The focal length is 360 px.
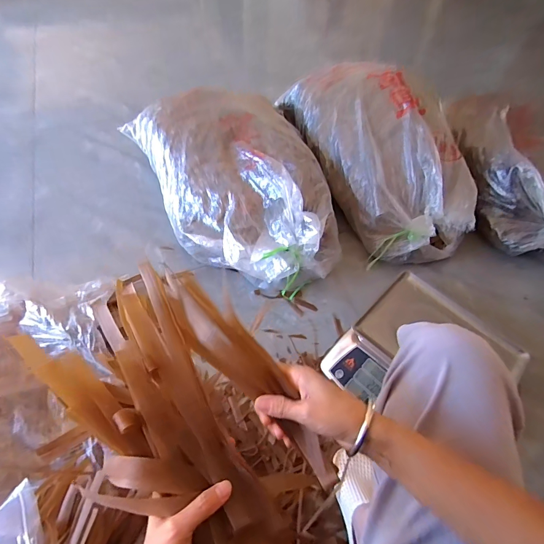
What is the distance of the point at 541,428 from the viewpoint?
2.667 feet

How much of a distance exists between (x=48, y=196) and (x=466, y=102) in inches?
57.38

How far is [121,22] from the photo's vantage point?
1826mm

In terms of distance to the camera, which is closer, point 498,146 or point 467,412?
point 467,412

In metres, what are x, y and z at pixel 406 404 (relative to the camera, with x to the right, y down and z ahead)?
(0.164, 0.163, 0.444)

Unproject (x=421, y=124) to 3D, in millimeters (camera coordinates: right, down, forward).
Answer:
(436, -429, 1059)

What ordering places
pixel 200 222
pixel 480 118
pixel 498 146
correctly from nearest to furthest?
1. pixel 200 222
2. pixel 498 146
3. pixel 480 118

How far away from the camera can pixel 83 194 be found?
1153 millimetres

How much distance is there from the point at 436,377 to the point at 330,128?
3.051ft

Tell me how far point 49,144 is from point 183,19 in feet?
3.372

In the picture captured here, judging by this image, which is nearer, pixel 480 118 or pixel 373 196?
pixel 373 196

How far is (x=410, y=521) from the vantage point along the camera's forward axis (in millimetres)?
411

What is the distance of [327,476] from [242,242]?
590mm

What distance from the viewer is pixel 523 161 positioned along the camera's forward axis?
1015 millimetres

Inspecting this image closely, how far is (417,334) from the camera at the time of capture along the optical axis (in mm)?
452

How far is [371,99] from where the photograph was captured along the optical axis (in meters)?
1.099

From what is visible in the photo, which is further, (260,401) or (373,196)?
(373,196)

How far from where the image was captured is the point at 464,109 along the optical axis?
4.300 feet

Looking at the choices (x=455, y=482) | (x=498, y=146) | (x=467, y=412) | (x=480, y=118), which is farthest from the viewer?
(x=480, y=118)

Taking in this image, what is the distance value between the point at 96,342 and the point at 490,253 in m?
1.075

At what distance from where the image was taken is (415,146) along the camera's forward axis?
1.042 m

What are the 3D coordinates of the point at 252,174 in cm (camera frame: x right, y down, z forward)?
(-5.4, -26.4, 97.7)

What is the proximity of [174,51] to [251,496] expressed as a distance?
189.4cm
